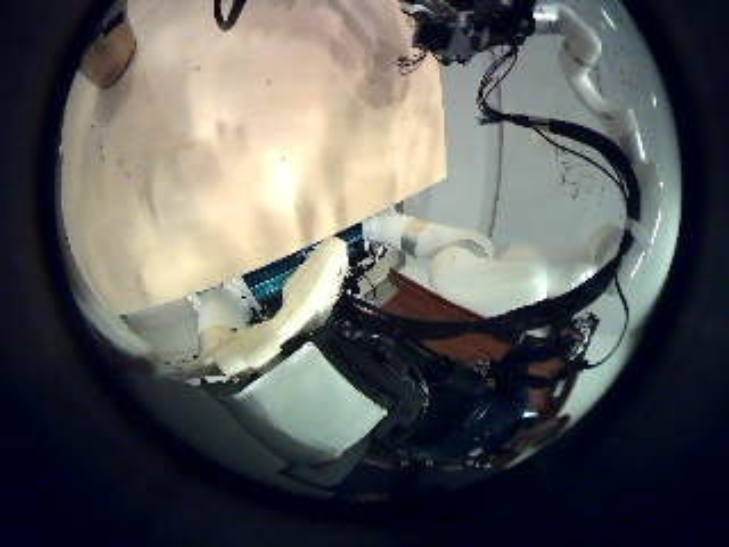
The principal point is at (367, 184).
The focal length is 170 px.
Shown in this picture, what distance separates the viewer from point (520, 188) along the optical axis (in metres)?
0.804

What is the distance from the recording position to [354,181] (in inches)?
15.01

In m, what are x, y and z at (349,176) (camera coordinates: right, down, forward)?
(-0.038, -0.018, 0.372)

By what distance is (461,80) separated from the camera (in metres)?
0.893

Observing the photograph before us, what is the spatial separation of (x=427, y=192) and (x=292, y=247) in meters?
1.179

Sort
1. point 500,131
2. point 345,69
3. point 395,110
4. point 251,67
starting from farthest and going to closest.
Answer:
point 500,131 → point 395,110 → point 345,69 → point 251,67

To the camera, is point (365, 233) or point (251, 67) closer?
point (251, 67)

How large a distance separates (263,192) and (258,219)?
4.9cm

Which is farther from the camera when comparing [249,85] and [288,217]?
[288,217]

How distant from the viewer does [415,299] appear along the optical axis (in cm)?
142.7

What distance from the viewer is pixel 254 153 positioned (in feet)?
0.800

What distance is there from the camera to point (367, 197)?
41.6 centimetres

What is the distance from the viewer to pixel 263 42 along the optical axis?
0.207 meters

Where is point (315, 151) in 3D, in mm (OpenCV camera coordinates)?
(-96, -63, 313)

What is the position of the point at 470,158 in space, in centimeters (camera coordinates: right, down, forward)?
(67.1, -17.2, 101.1)

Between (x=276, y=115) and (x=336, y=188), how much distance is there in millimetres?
180

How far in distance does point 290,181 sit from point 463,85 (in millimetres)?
1135

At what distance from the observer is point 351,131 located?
357 mm

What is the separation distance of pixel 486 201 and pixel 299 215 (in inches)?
45.13

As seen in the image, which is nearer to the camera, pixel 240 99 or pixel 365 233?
pixel 240 99

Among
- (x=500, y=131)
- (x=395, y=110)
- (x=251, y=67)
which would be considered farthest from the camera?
(x=500, y=131)

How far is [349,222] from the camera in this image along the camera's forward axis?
1.285ft

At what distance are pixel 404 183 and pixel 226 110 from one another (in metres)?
0.455
